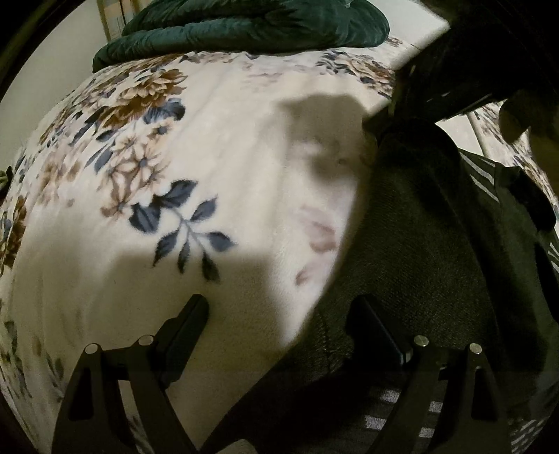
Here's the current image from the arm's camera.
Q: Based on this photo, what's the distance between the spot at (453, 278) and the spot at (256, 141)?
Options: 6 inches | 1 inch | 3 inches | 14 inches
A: 6 inches
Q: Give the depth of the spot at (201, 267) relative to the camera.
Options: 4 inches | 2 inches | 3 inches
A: 4 inches
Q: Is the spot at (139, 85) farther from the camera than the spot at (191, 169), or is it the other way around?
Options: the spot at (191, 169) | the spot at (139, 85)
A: the spot at (139, 85)
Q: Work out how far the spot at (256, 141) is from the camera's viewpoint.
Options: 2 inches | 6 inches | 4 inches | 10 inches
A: 6 inches
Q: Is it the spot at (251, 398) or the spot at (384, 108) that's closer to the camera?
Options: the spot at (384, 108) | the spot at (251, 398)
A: the spot at (251, 398)
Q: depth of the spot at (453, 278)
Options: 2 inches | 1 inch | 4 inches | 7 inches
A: 4 inches
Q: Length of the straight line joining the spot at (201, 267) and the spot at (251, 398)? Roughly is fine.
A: 3 inches
